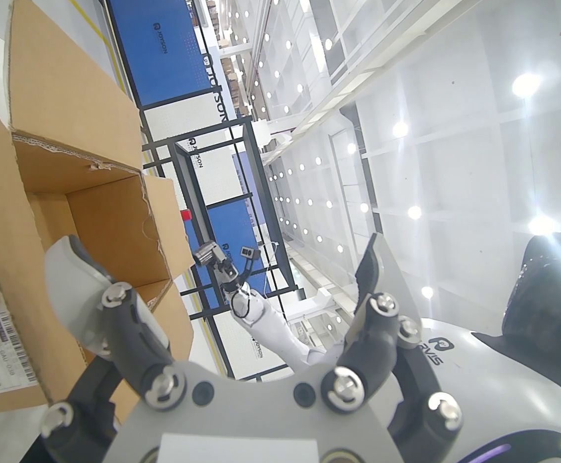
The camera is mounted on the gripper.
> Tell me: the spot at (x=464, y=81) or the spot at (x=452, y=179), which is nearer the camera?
The closer one is the spot at (x=464, y=81).
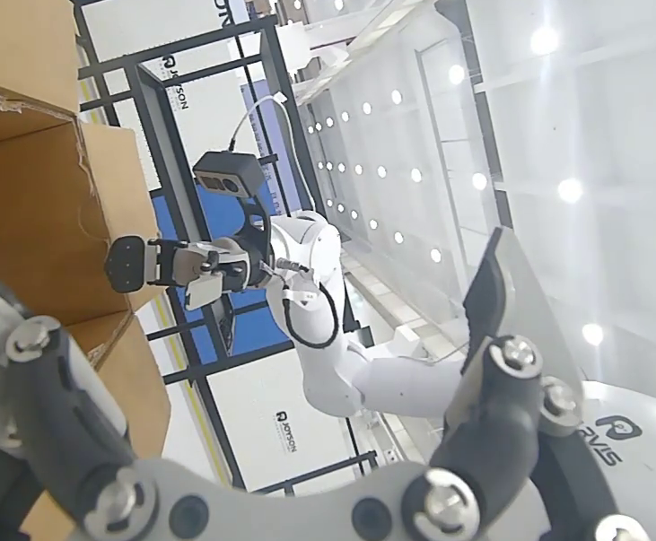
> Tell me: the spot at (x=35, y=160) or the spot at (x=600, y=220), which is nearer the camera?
The closer one is the spot at (x=35, y=160).
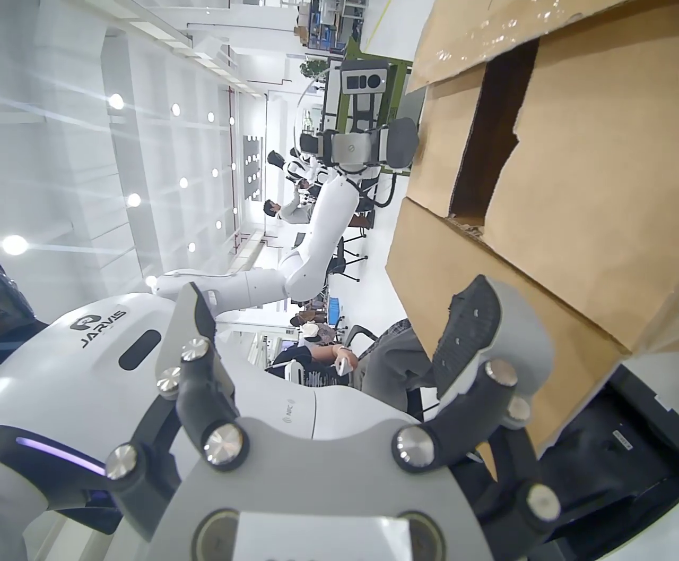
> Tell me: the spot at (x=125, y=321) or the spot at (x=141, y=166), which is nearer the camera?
The closer one is the spot at (x=125, y=321).
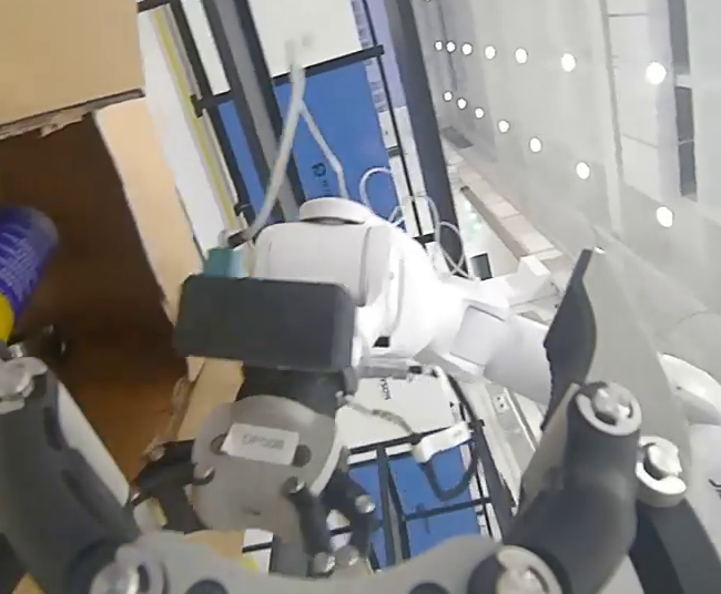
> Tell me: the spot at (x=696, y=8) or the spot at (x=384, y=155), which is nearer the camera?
The closer one is the spot at (x=384, y=155).
